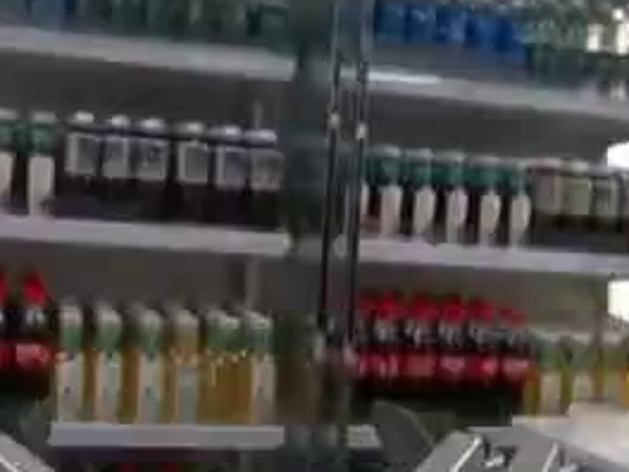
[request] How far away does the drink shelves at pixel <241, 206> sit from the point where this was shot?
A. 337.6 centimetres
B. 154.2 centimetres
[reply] B
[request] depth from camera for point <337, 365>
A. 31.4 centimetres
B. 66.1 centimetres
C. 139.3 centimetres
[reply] C
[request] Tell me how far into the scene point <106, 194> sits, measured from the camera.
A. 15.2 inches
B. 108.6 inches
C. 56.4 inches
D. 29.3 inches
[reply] C
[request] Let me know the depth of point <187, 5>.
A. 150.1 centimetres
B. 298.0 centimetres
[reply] A
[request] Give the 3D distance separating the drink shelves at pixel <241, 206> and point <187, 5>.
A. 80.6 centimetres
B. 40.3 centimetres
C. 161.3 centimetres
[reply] B
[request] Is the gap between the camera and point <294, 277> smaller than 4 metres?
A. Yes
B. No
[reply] A
